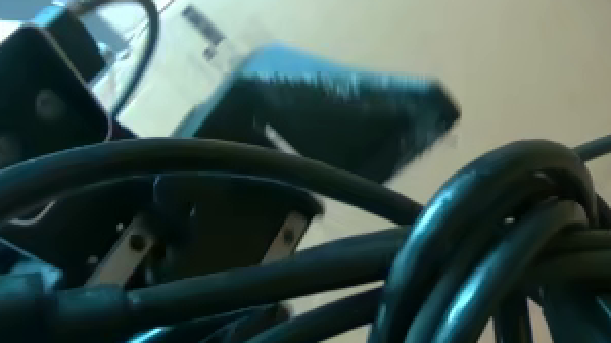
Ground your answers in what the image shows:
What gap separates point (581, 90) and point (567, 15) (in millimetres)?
120

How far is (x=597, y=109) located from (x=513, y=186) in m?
1.01

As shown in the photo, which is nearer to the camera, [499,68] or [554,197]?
[554,197]

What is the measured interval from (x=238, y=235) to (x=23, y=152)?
72 mm

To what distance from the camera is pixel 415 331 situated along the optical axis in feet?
0.29

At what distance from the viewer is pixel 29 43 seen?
189mm

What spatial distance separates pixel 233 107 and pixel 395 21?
811mm

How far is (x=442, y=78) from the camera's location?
1.00m

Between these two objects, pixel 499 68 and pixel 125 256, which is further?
pixel 499 68

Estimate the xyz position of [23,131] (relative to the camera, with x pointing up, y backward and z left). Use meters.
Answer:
(0.010, -0.192, 0.073)

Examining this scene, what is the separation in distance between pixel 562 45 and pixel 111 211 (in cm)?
93.1

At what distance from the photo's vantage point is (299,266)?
10.8cm

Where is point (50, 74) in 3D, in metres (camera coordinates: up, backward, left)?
(0.026, -0.195, 0.067)

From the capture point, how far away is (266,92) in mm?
232

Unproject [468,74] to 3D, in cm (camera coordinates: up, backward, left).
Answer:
(14.9, -100.0, -25.2)

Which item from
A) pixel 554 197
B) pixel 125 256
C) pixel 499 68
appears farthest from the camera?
pixel 499 68

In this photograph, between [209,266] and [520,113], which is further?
[520,113]

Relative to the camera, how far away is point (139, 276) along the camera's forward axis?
22.1 cm

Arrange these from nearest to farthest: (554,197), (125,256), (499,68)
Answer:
(554,197) → (125,256) → (499,68)

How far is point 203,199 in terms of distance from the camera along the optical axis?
0.22 m

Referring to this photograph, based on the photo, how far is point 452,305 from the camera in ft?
0.28

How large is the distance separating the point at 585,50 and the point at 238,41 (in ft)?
1.74

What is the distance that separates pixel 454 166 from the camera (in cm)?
99.6
